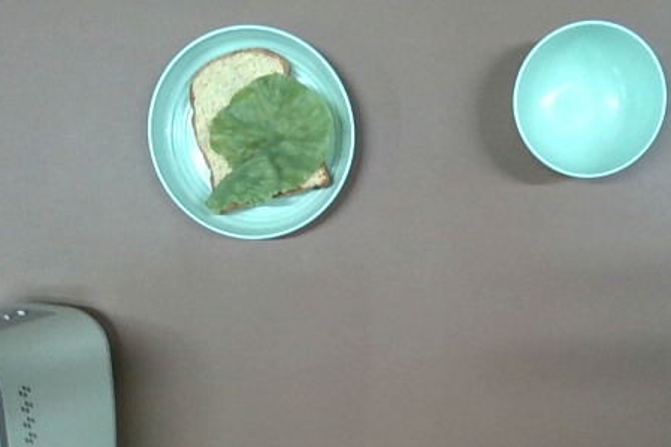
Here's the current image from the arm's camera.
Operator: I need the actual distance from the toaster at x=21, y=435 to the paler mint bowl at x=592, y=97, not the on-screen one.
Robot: 57.8 centimeters.
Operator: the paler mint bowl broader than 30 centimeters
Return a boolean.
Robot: False
